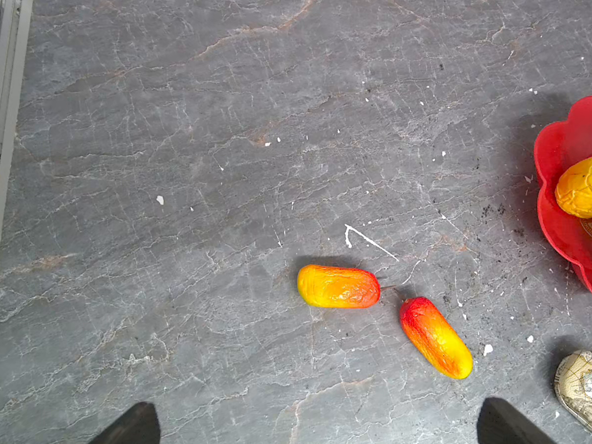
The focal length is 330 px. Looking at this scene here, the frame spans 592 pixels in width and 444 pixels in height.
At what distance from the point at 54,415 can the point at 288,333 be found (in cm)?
21.6

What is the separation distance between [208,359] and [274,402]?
74mm

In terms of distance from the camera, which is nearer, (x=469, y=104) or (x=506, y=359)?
(x=506, y=359)

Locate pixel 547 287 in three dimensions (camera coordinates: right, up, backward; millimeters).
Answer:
(287, -70, -359)

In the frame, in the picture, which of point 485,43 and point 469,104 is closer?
point 469,104

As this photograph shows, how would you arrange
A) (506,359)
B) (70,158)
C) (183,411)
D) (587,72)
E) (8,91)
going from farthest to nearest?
(587,72) → (8,91) → (70,158) → (506,359) → (183,411)

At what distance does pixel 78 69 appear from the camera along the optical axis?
406 millimetres

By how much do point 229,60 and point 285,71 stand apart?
0.068 m

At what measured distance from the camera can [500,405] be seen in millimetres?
84

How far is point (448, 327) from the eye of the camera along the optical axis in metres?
0.315

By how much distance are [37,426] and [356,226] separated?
1.124ft

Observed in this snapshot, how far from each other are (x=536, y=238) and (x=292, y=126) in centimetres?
31.4

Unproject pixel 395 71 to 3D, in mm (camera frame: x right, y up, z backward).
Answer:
(130, 182, -430)

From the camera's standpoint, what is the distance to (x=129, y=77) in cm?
40.6

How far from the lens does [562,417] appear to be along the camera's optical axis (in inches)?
12.65

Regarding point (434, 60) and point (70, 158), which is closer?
point (70, 158)

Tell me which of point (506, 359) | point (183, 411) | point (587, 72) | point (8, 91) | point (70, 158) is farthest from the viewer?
point (587, 72)

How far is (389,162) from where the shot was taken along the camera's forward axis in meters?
0.392

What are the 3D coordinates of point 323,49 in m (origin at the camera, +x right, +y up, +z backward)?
(0.036, 0.206, -0.433)

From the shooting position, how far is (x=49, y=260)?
1.132ft

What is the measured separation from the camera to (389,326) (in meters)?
0.339

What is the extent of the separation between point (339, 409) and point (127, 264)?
0.816ft

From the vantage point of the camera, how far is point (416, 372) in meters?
0.328
